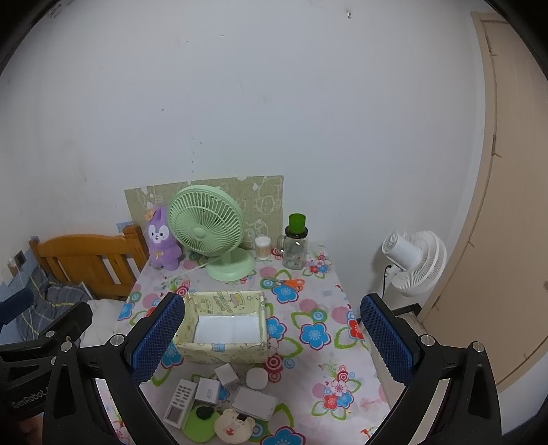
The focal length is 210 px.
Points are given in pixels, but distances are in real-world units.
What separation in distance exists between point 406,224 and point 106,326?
51.67 inches

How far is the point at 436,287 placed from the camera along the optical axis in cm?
106.5

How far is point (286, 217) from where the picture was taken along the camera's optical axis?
30.67 inches

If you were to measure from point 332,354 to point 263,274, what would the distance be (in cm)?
35.0

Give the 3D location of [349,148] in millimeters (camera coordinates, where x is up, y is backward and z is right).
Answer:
(302, -660, 269)

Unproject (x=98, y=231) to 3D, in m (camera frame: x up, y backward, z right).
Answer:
(0.011, -0.713, -0.783)

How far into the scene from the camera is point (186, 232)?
53.1 centimetres

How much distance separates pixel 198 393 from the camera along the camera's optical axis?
333mm

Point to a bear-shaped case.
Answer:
(235, 426)

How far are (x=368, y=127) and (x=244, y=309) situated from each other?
2.333 ft

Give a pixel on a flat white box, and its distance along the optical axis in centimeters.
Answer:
(255, 402), 31.9 centimeters

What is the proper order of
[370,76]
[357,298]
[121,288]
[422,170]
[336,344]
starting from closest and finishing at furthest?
[336,344]
[370,76]
[422,170]
[121,288]
[357,298]

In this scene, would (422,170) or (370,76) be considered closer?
(370,76)

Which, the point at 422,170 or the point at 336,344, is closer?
the point at 336,344

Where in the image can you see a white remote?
(180, 406)

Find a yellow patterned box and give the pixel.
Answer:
(223, 353)

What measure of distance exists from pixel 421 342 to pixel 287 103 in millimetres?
679

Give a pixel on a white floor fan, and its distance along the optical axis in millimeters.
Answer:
(416,262), 693 millimeters

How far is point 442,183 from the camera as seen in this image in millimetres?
754

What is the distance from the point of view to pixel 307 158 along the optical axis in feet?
2.20

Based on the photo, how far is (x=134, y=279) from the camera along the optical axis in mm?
840

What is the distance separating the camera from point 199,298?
1.637 feet
